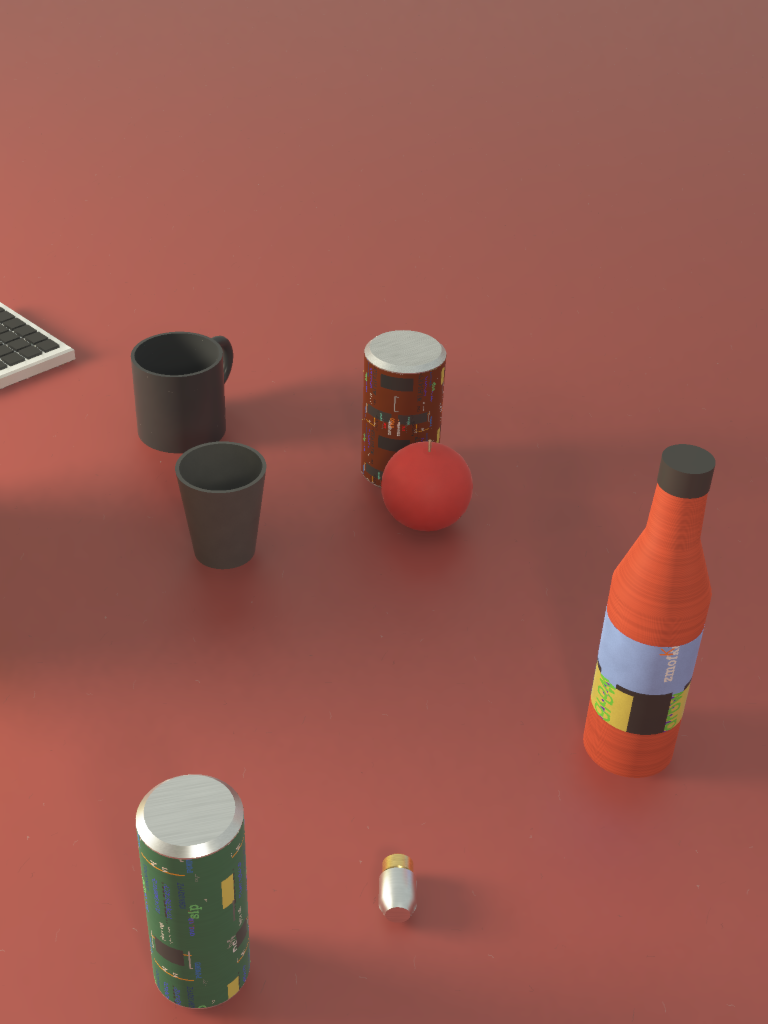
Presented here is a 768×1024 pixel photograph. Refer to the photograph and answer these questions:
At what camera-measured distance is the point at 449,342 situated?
130.2 centimetres

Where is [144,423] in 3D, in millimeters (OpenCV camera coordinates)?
(-207, -76, 1123)

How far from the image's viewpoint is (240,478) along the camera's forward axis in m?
1.011

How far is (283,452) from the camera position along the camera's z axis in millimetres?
1134

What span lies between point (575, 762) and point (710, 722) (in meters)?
0.105

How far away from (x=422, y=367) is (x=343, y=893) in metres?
0.428

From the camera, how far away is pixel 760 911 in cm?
76.6

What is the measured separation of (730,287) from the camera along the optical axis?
4.671 feet

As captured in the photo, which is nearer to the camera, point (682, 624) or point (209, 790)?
point (209, 790)

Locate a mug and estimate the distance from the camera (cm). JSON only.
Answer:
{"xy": [180, 399], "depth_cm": 109.5}

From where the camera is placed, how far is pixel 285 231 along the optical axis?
1.498m

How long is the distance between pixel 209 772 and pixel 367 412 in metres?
0.350

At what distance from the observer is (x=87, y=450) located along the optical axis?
44.33 inches

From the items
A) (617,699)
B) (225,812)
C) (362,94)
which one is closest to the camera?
(225,812)

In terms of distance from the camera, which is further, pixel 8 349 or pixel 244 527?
pixel 8 349

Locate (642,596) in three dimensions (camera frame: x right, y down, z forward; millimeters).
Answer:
(152, 50, 766)

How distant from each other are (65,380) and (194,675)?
0.424 m

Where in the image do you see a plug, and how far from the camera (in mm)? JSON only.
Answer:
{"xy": [397, 888], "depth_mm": 743}

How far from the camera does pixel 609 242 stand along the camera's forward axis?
150.6 cm
